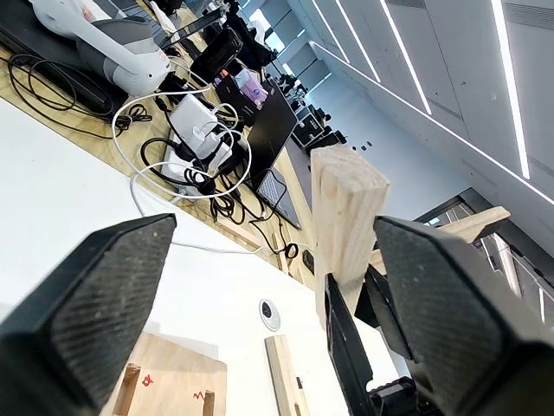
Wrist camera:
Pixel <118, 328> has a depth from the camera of 6.5 cm.
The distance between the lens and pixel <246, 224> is 62.0 cm.
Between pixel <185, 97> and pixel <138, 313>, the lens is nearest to pixel <138, 313>.
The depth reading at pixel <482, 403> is 5.0 cm.
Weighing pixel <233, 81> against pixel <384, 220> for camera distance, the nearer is pixel <384, 220>.
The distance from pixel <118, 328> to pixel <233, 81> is 113.8 cm.
